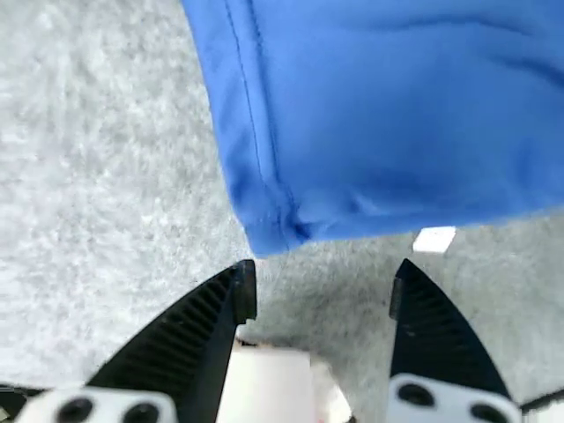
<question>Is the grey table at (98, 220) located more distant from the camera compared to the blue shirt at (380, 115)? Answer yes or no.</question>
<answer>Yes</answer>
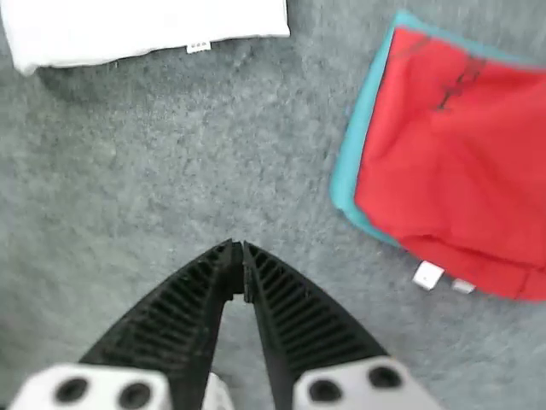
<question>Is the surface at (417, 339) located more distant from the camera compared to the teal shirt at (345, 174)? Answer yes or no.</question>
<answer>Yes</answer>
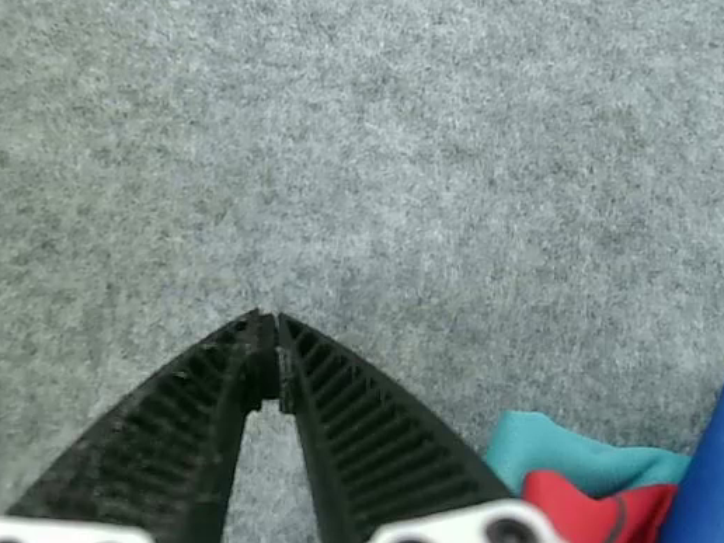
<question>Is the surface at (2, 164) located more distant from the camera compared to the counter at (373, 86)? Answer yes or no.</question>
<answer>No</answer>
